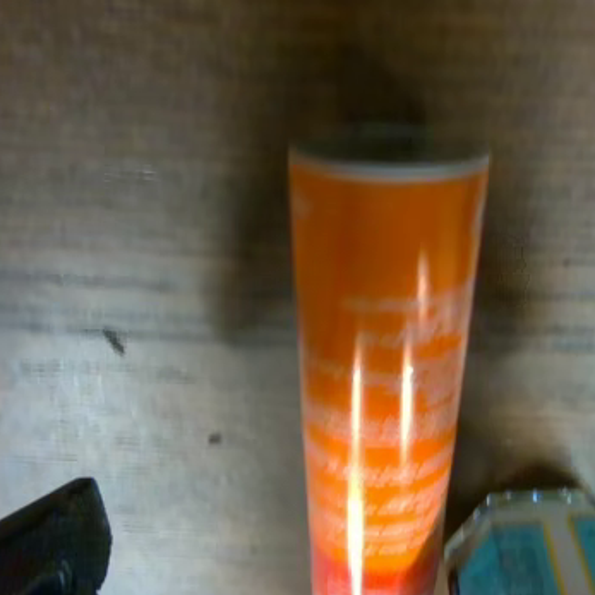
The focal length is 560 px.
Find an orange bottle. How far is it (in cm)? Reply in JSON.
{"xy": [388, 189], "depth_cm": 6.9}
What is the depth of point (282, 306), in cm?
10.9
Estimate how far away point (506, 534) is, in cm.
12.1
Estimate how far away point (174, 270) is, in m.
0.106
